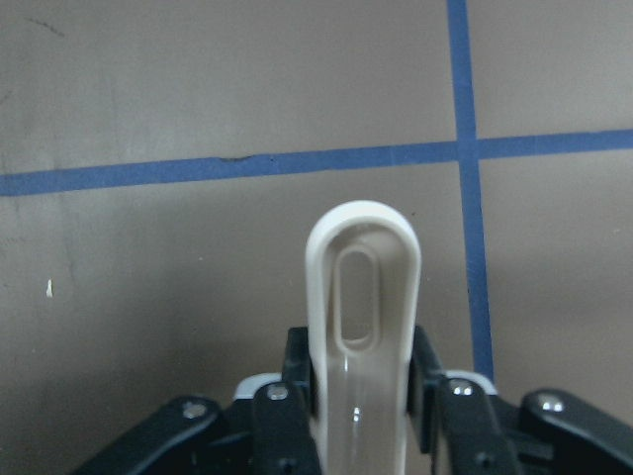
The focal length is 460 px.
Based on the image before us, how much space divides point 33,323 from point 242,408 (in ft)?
0.487

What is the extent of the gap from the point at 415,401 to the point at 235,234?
11.9cm

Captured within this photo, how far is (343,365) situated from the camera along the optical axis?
163mm

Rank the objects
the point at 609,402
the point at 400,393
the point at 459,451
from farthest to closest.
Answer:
the point at 609,402 → the point at 400,393 → the point at 459,451

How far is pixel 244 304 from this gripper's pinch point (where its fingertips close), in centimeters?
7.6

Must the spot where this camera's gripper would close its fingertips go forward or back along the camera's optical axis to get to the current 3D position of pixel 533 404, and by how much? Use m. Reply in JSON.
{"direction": "back", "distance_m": 0.056}

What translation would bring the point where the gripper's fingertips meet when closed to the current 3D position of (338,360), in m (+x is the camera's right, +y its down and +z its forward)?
(-0.006, 0.005, 0.003)

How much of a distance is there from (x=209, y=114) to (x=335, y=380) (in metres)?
0.131

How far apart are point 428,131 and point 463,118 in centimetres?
1.8

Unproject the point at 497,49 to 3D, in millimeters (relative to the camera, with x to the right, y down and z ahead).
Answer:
(83, -90, 222)

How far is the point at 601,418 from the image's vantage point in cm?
9.7

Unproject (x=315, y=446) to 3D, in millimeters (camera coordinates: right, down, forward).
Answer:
(-2, 37, 81)

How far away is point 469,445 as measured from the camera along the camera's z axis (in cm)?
8.1

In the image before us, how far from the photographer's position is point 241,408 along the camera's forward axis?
0.372 ft

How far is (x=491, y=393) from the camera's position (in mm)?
117

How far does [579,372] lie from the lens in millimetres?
231

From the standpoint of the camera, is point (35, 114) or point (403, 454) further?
point (35, 114)

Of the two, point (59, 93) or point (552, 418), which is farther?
point (59, 93)

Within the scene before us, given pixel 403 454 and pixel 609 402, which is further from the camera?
pixel 609 402

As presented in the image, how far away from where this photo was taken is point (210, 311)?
0.708 ft

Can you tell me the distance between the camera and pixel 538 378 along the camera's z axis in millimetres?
230

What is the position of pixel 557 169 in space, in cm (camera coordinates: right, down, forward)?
(11.4, -3.3, 22.6)

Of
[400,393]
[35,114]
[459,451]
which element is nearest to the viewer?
[459,451]

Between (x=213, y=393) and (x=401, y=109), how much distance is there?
0.161 m

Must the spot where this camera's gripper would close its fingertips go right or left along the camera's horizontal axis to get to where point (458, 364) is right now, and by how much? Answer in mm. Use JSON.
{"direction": "right", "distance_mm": 54}

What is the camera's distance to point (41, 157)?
207 mm

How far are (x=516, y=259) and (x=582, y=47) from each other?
0.108 m
